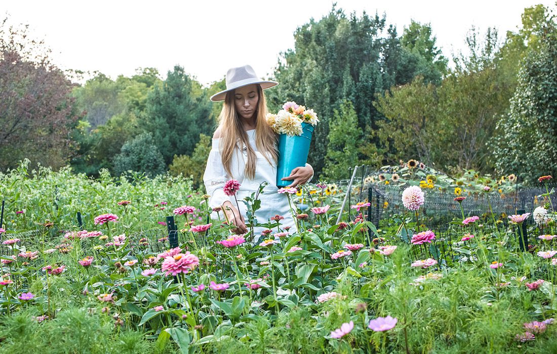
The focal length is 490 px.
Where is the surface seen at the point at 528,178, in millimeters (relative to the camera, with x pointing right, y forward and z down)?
(4786, 9312, 24)

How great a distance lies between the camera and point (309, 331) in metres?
1.16

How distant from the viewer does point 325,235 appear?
181cm

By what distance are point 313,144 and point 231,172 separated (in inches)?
566

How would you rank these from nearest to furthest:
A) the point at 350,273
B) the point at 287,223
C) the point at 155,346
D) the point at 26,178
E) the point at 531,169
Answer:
the point at 155,346
the point at 350,273
the point at 287,223
the point at 26,178
the point at 531,169

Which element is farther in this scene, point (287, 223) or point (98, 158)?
point (98, 158)

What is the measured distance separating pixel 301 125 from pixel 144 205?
12.0 feet

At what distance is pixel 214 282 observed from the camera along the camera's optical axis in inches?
57.1

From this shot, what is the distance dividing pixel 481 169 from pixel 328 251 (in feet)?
47.4

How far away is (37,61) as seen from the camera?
44.9 ft

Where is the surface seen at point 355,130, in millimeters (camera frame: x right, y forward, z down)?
(2356, 14930, -1423)

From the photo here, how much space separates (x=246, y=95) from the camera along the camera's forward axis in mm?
2662

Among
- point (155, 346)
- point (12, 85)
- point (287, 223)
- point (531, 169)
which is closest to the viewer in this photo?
point (155, 346)

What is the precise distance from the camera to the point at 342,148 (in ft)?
51.4

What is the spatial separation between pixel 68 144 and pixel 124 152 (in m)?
4.22

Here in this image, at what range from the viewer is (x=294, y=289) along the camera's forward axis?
155 centimetres

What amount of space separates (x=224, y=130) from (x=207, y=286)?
4.24ft

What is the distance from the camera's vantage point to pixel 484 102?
12.6 meters

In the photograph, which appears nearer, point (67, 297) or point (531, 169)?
point (67, 297)

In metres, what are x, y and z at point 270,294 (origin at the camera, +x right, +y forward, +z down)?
(-0.03, 1.59, 0.38)

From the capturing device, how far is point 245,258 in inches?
68.6

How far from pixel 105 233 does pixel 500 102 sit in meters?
11.6

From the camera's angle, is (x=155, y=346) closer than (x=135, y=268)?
Yes
